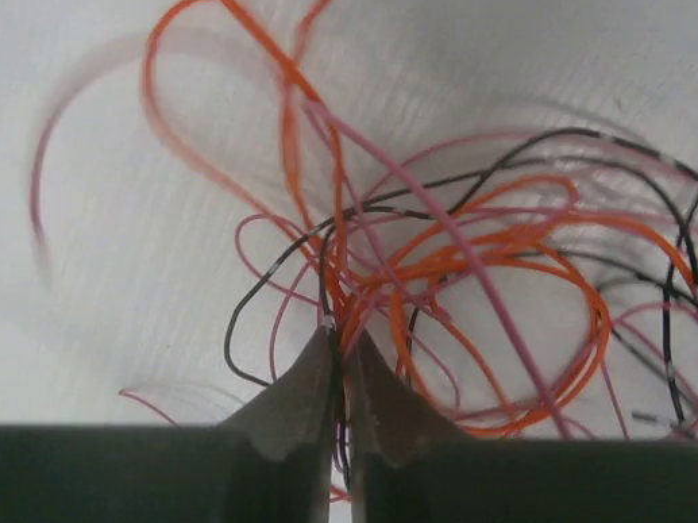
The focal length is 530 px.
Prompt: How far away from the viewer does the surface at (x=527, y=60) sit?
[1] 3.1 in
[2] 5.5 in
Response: [2] 5.5 in

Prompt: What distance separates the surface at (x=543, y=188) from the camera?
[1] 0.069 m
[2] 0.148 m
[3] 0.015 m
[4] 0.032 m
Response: [2] 0.148 m

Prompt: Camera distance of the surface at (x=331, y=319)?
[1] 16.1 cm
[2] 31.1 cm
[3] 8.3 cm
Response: [1] 16.1 cm

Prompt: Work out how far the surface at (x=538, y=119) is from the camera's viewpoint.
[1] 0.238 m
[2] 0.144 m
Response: [2] 0.144 m

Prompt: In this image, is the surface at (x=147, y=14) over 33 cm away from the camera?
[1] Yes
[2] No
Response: [2] No

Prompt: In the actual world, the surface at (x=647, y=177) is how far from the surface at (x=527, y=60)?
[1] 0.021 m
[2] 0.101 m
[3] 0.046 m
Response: [3] 0.046 m

